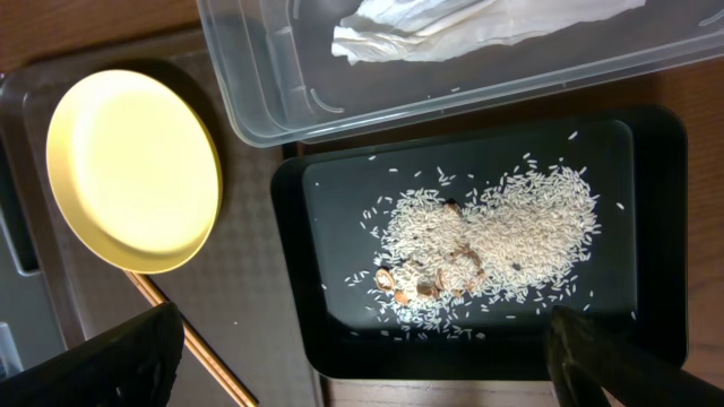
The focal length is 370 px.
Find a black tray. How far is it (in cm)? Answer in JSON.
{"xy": [655, 226], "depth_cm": 25.2}
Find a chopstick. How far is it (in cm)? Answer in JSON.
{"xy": [199, 351], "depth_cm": 37.8}
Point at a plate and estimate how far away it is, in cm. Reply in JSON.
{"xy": [129, 170], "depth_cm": 34.9}
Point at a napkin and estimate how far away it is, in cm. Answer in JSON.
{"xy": [454, 27], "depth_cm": 24.4}
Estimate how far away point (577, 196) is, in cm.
26.8
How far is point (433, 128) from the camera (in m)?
0.282
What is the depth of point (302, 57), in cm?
29.0
